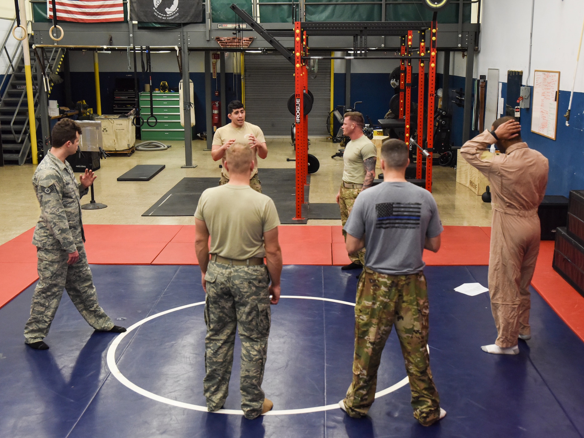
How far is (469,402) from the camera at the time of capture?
3979mm

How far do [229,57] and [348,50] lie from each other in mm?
7765

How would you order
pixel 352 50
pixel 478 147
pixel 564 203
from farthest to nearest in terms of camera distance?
pixel 352 50
pixel 564 203
pixel 478 147

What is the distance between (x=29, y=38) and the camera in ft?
45.4

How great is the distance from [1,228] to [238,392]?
599 cm

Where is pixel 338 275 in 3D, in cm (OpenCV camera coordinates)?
(53, 65, 658)

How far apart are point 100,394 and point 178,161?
1078cm

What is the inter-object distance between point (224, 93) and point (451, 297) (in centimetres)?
1319

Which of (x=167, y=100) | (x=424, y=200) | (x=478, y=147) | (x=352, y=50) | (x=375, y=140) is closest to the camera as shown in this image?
(x=424, y=200)

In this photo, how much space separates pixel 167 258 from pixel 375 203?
166 inches

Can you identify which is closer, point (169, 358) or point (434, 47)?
point (169, 358)

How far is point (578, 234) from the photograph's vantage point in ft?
19.9

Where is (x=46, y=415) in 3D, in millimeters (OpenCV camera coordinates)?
(-1643, 1316, 3891)

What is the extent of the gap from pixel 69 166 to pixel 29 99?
10528mm

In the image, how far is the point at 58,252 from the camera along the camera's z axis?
15.3 ft

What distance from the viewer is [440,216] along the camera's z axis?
945 centimetres

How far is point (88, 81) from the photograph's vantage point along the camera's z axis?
19353 millimetres

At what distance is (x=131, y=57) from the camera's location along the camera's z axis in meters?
17.3

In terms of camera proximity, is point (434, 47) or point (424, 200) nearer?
point (424, 200)

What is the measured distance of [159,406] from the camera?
13.0ft

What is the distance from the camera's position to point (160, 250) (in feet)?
24.4

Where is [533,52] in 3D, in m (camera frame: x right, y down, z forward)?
(3.94, -2.72, 9.41)
